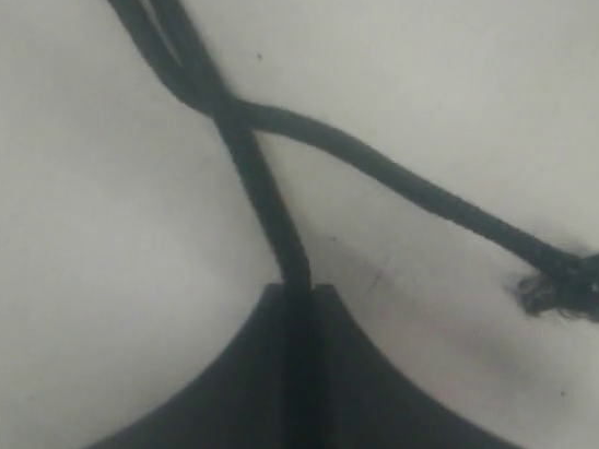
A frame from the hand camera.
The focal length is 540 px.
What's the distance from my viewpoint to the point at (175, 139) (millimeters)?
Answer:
~132 millimeters.
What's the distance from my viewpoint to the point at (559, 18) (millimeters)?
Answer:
~131 millimeters.
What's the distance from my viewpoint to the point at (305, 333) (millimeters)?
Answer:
~106 millimeters.
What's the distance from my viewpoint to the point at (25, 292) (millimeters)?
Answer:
~131 millimeters.
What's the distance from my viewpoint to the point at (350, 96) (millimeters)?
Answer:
~132 millimeters.
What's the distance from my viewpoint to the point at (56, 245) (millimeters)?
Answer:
~132 millimeters.
